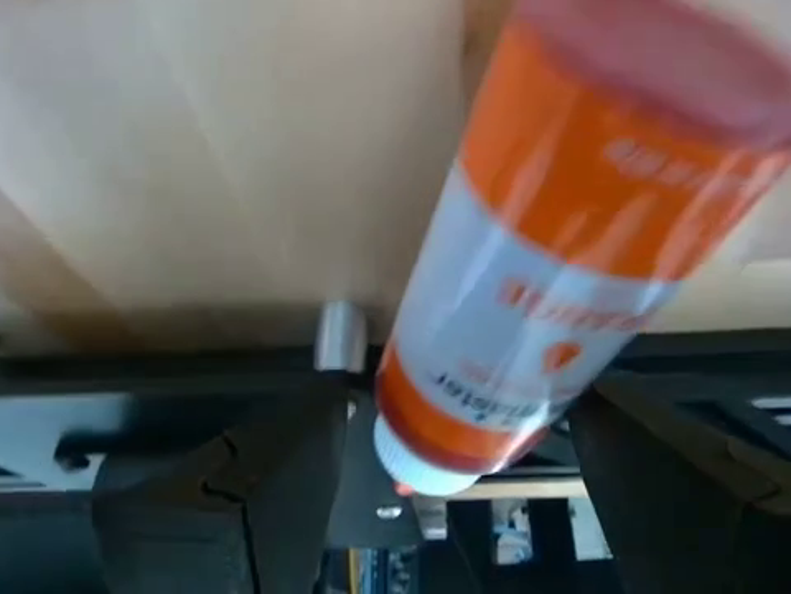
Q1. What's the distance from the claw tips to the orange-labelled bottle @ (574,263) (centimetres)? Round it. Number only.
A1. 5

